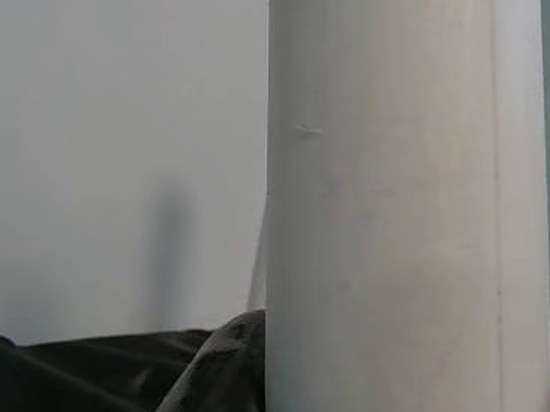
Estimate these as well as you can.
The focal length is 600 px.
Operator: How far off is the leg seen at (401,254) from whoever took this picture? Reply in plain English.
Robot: It's roughly 61 mm from the lens.
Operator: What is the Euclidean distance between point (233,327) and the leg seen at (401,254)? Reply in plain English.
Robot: The distance is about 32 mm.
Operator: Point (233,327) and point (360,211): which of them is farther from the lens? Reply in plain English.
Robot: I think point (233,327).
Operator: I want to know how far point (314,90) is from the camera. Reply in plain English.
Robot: Maybe 68 mm.
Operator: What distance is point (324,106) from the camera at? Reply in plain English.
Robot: About 66 mm.
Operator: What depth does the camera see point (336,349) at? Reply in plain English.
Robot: It's 63 mm away.
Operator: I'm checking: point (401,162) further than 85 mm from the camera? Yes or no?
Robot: no
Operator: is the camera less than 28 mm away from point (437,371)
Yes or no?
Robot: no
